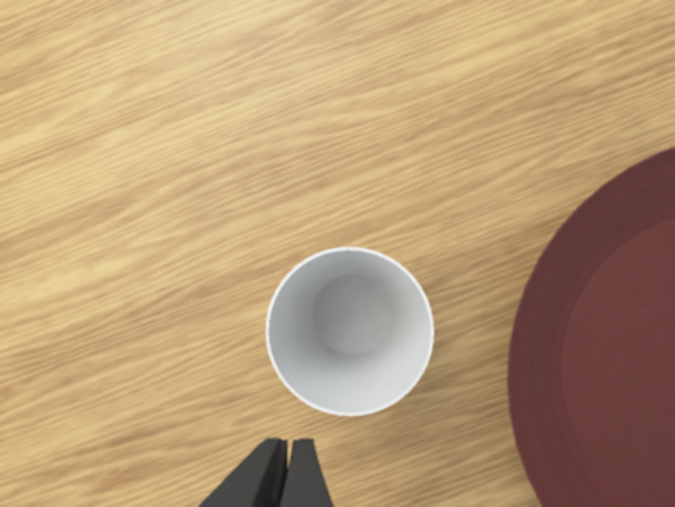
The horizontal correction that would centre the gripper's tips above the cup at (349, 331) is 2.0 cm.
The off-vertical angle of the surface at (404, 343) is 10 deg.
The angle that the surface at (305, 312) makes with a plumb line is 12 deg.
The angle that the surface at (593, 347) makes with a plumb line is 90 deg.
